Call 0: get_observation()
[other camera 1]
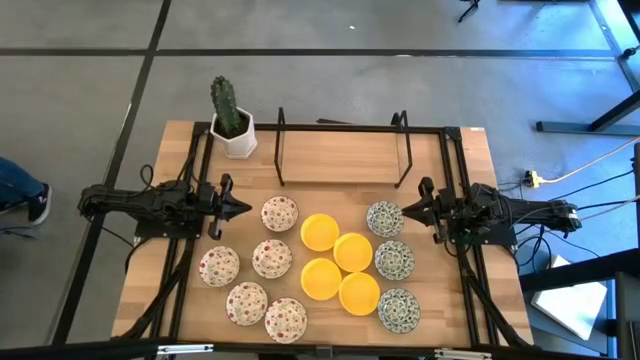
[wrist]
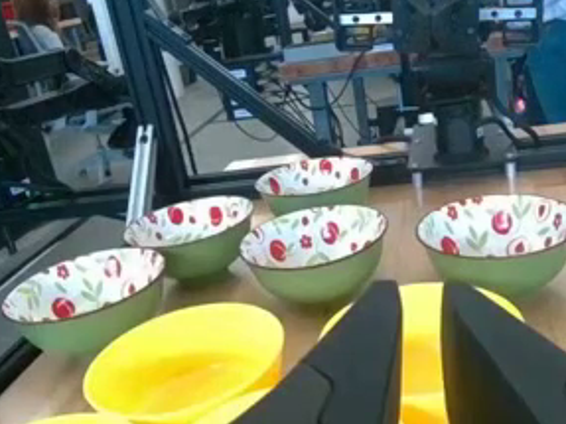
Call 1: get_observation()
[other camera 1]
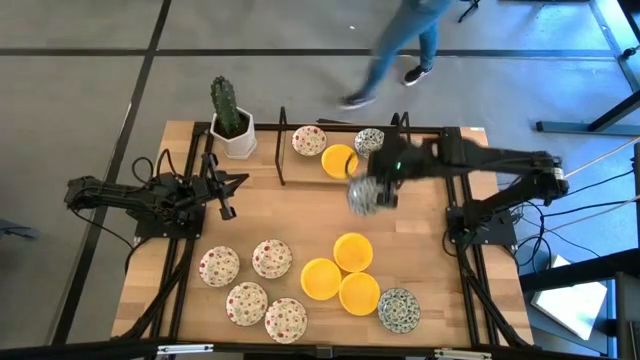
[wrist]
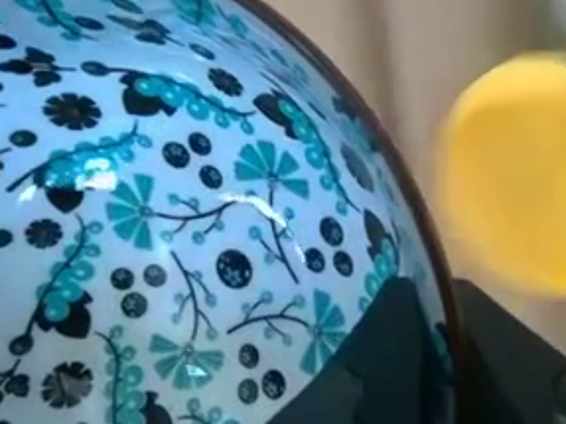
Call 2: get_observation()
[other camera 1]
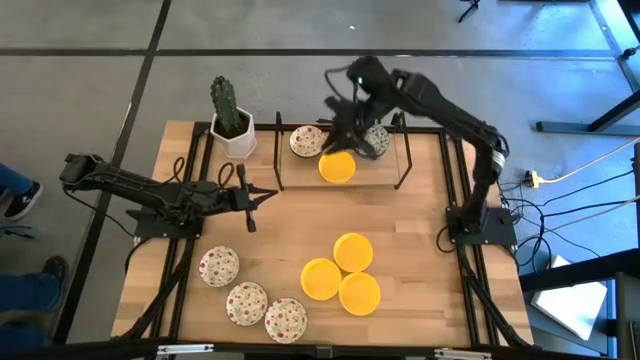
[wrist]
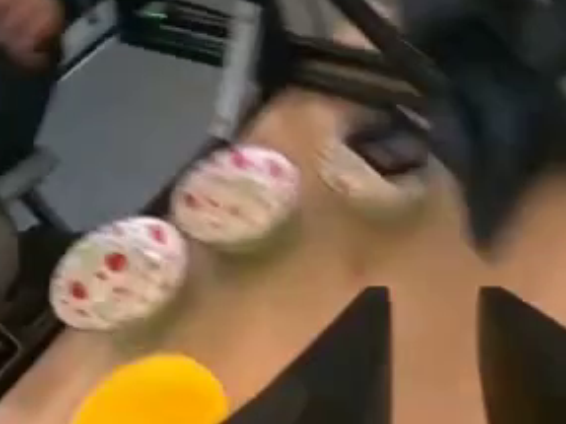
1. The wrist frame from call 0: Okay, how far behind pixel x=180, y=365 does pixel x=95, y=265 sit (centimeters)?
10.0 centimetres
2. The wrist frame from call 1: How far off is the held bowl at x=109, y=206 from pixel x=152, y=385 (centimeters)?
4.5 centimetres
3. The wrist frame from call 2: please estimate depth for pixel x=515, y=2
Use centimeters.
30.2 centimetres
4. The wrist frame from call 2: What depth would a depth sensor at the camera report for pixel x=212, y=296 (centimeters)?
52.0 centimetres
